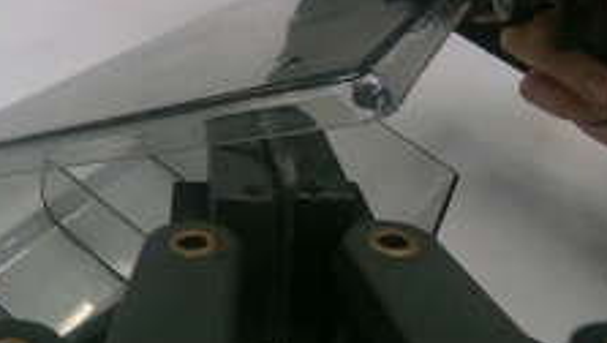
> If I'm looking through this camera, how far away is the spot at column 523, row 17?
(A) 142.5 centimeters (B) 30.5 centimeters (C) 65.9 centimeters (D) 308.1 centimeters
(B) 30.5 centimeters
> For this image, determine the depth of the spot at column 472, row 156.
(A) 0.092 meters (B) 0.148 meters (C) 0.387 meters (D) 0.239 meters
(C) 0.387 meters
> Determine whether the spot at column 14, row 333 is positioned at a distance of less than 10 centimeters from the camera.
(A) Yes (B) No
(A) Yes
